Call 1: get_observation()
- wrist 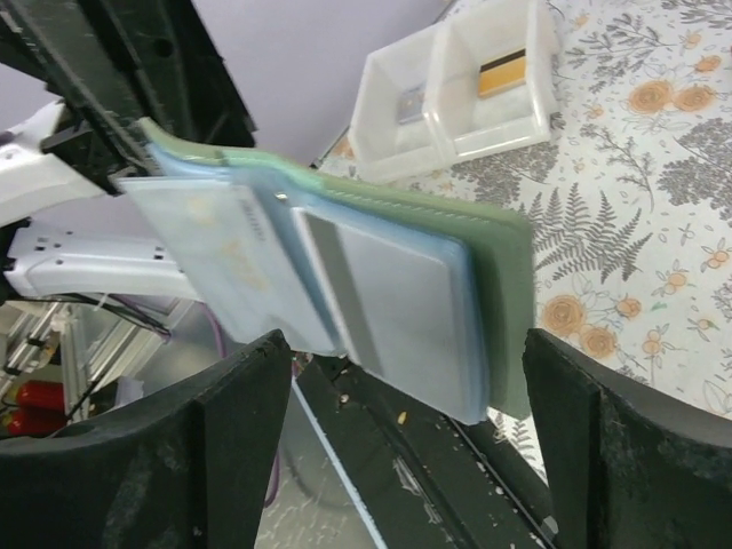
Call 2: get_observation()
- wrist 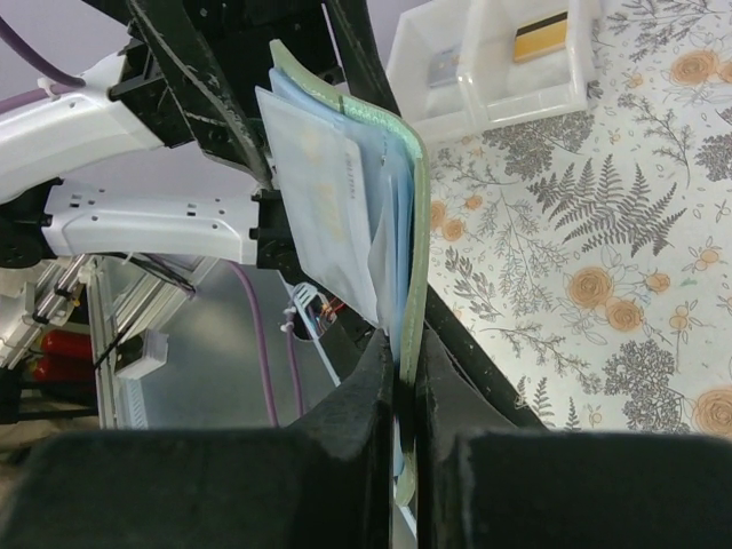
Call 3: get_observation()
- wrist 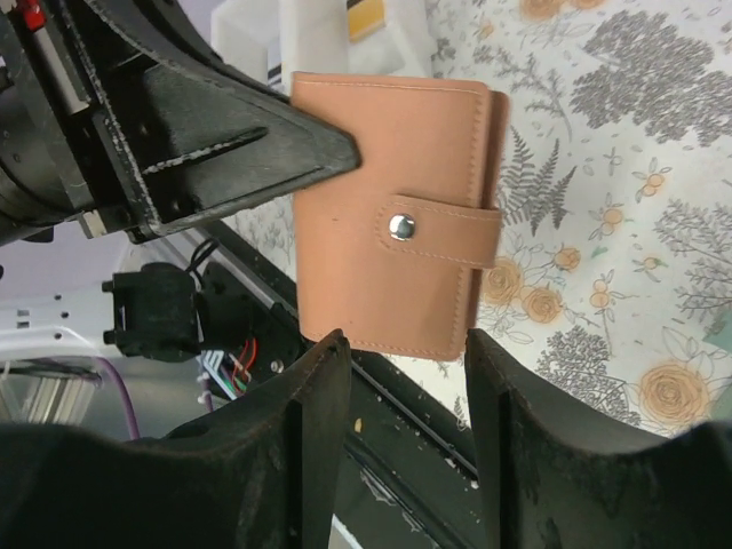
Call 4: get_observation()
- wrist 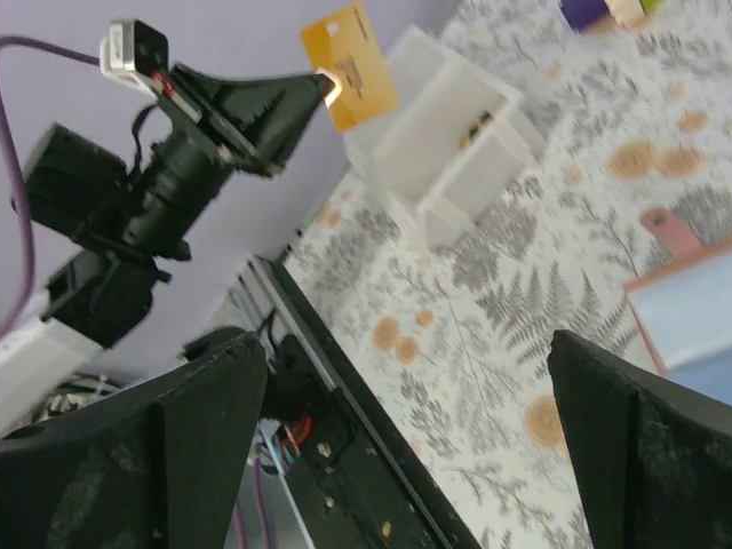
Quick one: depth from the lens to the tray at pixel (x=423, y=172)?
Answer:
around 57.4 cm
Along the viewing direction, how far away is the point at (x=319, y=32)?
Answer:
around 37.5 cm
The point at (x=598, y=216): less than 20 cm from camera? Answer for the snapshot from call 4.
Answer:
no
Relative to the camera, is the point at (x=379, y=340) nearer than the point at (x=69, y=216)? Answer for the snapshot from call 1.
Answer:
yes
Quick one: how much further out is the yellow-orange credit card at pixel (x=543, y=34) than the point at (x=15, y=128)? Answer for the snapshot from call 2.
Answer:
around 17.5 cm
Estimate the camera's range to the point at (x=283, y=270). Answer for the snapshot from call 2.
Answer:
around 55.5 cm
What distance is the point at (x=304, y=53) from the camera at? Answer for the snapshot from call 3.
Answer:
around 47.2 cm
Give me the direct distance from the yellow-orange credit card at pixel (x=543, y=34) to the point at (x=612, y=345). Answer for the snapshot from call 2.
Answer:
around 38.5 cm
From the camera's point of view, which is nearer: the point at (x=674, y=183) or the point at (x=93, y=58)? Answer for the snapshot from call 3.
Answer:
the point at (x=93, y=58)
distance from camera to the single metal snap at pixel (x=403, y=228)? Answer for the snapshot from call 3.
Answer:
around 18.1 cm
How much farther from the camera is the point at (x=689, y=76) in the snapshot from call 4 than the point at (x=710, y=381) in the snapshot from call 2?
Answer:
5.7 cm
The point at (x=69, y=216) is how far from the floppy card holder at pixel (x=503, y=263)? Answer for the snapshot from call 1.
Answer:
around 77.4 cm
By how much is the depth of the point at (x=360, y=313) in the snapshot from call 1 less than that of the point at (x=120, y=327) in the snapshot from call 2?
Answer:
83.8 cm
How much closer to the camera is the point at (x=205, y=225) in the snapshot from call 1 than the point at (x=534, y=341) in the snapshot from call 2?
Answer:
27.0 cm
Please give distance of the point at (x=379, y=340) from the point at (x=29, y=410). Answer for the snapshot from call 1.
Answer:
around 272.7 cm
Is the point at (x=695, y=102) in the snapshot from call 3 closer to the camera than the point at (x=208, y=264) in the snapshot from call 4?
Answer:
yes
